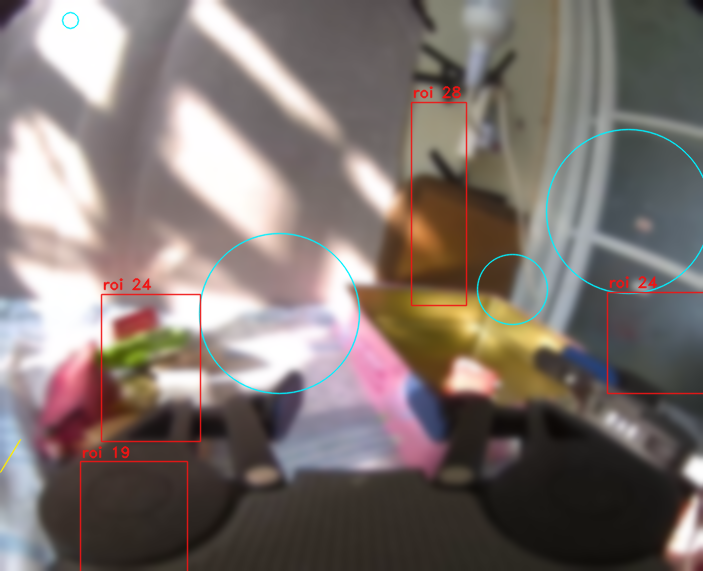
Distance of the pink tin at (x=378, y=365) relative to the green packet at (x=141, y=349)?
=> 22.7 centimeters
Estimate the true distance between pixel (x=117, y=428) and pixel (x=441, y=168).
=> 55.6 centimeters
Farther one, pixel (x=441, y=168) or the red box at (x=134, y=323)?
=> pixel (x=441, y=168)
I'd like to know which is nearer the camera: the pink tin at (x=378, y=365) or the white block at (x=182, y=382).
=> the white block
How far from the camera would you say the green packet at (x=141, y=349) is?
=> 23.3 centimeters
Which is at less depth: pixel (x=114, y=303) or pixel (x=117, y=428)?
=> pixel (x=117, y=428)
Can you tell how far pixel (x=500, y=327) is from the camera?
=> 56.8 centimeters
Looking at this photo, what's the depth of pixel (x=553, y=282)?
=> 65.0 centimeters
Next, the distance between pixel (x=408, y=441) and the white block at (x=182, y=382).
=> 20.1 centimeters
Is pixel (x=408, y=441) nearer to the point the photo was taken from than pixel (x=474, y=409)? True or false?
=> false
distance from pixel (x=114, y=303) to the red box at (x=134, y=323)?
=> 14.5 centimeters
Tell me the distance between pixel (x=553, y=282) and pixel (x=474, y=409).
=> 69.7 centimeters
